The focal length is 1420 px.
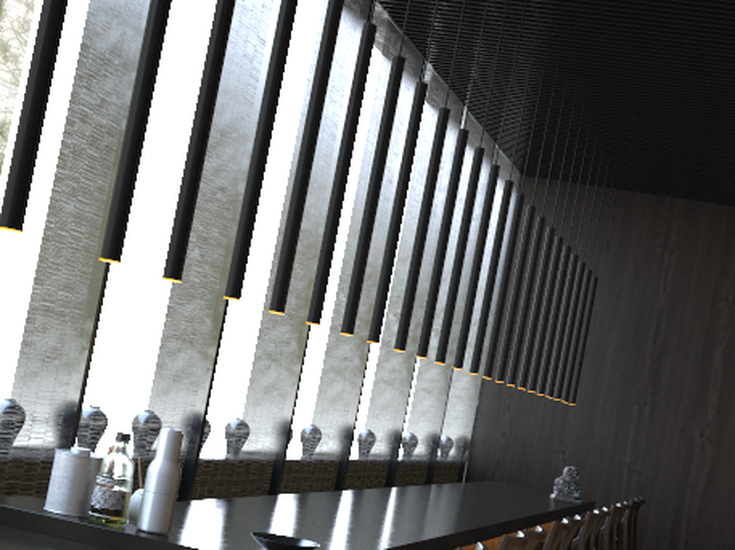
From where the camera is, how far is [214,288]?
802cm

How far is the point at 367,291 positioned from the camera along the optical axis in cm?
1080

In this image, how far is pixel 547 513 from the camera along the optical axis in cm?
1060

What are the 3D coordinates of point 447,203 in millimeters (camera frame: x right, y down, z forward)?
(438, -386, 7728)

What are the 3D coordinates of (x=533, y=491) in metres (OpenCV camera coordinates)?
(1.56, 2.04, 13.26)

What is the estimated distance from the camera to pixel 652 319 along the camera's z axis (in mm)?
14789

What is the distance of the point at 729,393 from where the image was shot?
47.5ft

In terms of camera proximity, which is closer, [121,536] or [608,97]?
[121,536]

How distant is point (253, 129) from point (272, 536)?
12.3ft

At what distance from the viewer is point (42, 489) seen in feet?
21.2

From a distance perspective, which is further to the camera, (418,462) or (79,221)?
(418,462)

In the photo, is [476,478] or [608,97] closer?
[608,97]

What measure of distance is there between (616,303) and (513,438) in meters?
1.80

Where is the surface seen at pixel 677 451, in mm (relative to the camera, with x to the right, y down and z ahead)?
(3216, 1824, 14537)

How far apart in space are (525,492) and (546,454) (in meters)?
2.24

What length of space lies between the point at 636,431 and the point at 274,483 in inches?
249

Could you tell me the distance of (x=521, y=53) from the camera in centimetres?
1029

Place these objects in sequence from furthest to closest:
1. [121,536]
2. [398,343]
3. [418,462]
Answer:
[418,462] → [398,343] → [121,536]

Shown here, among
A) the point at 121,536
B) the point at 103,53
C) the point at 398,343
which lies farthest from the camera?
the point at 398,343

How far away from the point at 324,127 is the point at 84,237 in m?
2.97

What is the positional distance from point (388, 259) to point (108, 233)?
111 inches

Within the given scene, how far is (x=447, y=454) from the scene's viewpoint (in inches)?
580

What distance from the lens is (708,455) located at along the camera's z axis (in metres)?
14.4
